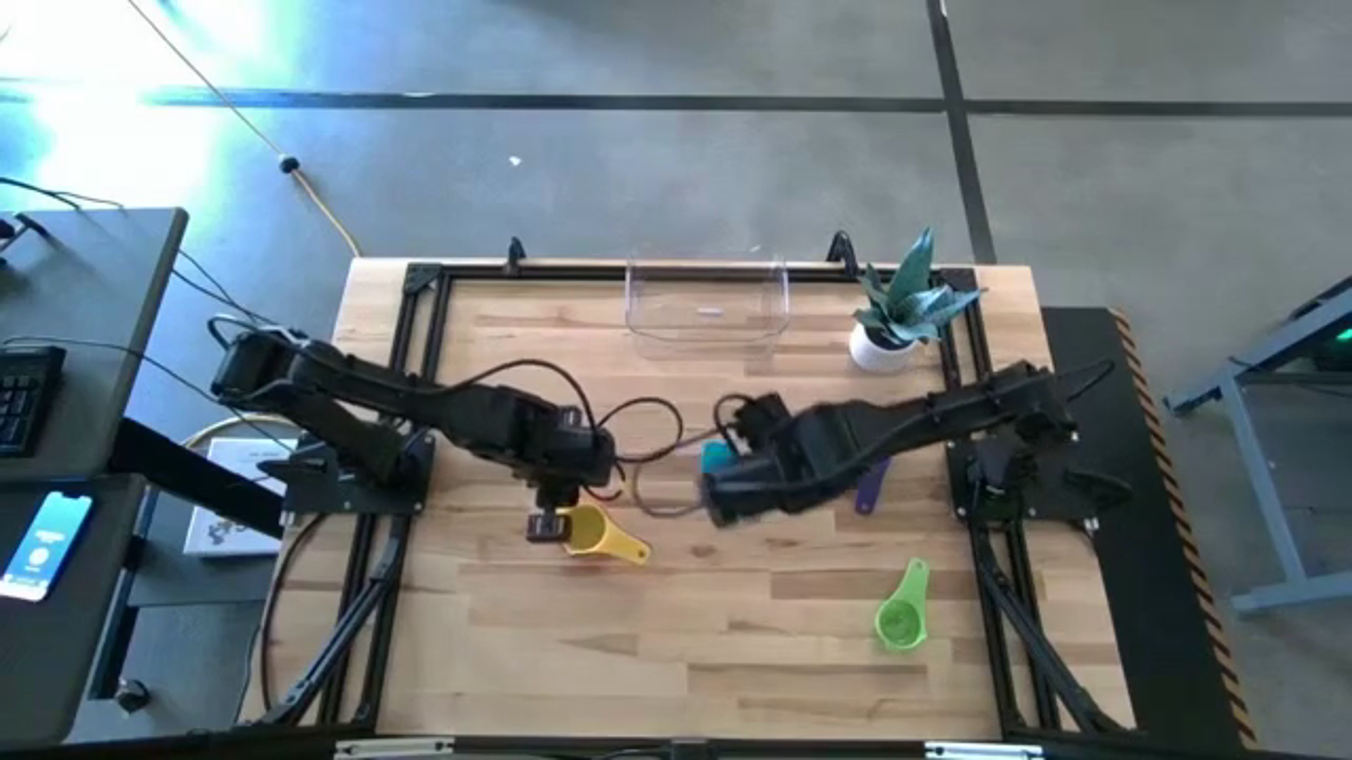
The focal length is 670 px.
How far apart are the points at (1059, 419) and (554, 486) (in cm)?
57.0
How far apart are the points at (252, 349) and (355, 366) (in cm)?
11.2
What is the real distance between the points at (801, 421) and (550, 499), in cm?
39.1
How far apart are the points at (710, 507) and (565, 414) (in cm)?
26.1
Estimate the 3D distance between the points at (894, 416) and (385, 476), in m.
0.673
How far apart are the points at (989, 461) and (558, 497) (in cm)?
57.4
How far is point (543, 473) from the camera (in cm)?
80.6
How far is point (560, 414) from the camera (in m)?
0.896
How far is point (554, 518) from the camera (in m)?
0.837
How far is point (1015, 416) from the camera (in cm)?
61.5
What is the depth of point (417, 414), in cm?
68.3
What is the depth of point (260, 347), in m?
0.683
